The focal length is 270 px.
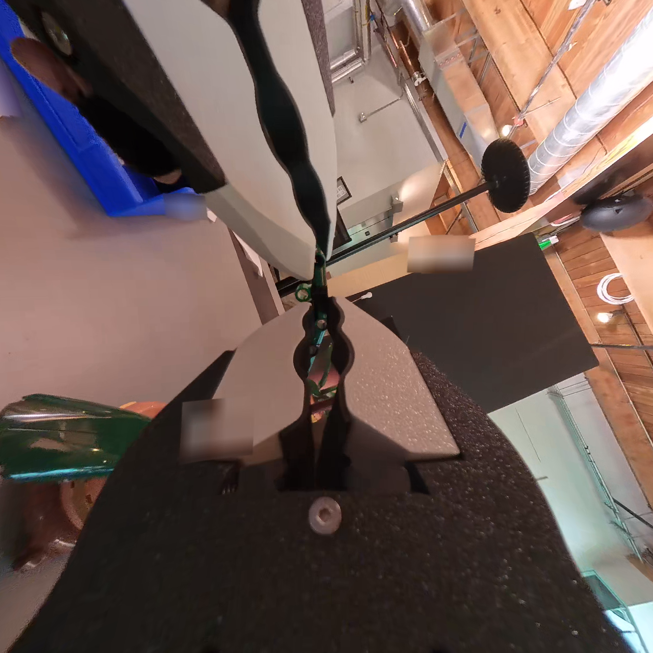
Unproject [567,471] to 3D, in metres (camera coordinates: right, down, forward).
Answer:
(3.615, 2.176, 4.110)

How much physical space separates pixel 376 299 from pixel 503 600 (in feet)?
1.57

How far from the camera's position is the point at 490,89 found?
361.0 centimetres

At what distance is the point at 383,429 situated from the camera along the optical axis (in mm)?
68

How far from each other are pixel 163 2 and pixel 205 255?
0.47m

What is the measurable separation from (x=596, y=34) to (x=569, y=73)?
0.33 metres

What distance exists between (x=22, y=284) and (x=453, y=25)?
5.27 metres

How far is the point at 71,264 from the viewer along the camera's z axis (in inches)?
9.78

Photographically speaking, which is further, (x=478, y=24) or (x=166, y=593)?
(x=478, y=24)

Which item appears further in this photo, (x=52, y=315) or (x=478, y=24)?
(x=478, y=24)

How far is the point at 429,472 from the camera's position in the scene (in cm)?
6.0

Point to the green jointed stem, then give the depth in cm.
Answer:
(320, 279), 12.5 cm

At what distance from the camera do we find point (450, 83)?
3017 mm

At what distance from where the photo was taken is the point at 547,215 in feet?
7.00

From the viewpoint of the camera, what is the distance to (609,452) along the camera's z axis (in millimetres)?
3831

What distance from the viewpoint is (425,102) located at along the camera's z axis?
391.9 centimetres

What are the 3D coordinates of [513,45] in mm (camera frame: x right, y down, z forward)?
(1846, -2782, 2711)

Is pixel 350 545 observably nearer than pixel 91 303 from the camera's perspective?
Yes
